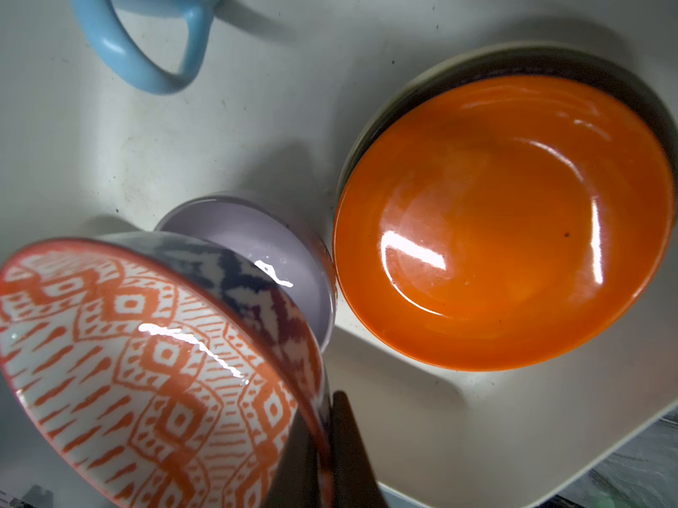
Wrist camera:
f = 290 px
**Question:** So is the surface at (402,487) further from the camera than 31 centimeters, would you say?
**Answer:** No

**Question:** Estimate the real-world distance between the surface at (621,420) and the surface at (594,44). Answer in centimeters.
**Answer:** 17.4 centimeters

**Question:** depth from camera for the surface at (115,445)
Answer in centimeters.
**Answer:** 11.5 centimeters

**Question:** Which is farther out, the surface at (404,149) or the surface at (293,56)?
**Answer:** The surface at (293,56)

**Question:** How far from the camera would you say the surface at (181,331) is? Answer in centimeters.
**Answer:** 12.2 centimeters

